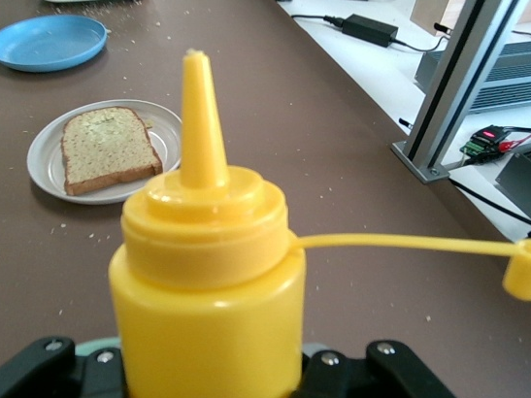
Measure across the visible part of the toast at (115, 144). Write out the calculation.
Physical size ≈ 10.7 cm
Edges: (64, 158), (148, 136)
Apparent size = sqrt((148 - 64)^2 + (158 - 136)^2) = 87 px
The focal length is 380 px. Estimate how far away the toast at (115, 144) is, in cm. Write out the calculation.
Depth = focal length * physical size / apparent size = 380 * 10.7 / 87 = 46.7 cm
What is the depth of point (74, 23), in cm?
73.4
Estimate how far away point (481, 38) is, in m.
0.363
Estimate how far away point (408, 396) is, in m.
0.085
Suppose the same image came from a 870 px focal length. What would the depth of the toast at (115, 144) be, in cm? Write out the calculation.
Depth = focal length * physical size / apparent size = 870 * 10.7 / 87 = 107.0 cm
